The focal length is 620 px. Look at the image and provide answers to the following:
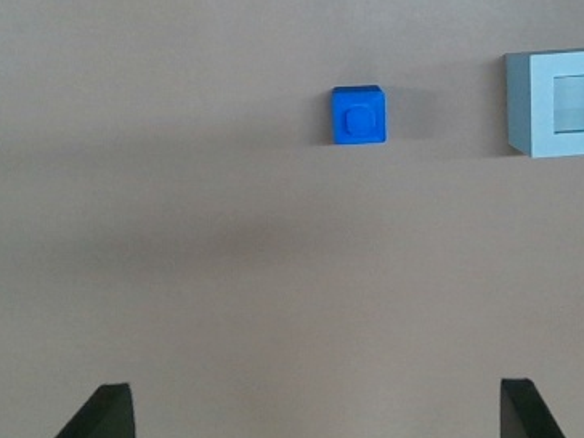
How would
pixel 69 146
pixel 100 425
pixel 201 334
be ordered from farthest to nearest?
1. pixel 201 334
2. pixel 69 146
3. pixel 100 425

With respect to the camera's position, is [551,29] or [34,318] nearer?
[551,29]

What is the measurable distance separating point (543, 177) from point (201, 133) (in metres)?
0.34

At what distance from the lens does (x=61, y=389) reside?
70.0 cm

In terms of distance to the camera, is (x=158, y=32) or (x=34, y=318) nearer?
(x=158, y=32)

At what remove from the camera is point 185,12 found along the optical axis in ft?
1.92

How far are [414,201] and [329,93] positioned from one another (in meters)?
0.14

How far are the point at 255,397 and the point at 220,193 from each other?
0.23m

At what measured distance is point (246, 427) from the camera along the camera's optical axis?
2.291 feet

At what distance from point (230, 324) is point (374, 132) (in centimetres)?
26.2

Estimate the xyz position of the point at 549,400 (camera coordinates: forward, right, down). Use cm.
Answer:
(66.6, 28.2, 19.9)

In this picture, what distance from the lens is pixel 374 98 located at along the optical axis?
53.2cm

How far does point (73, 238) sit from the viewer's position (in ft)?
2.14

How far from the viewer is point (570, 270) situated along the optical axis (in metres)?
0.62

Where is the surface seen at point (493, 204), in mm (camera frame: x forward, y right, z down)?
(611, 204, -14)

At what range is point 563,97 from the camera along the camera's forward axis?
517 millimetres

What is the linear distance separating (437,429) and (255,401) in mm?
200

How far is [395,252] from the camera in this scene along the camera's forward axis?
0.63 metres

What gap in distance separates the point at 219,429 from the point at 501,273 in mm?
346

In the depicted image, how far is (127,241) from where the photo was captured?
65.0cm

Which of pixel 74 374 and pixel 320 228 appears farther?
pixel 74 374

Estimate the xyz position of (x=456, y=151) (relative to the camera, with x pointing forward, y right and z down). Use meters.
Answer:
(0.600, 0.164, -0.067)

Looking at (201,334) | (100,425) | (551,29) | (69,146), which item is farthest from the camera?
(201,334)
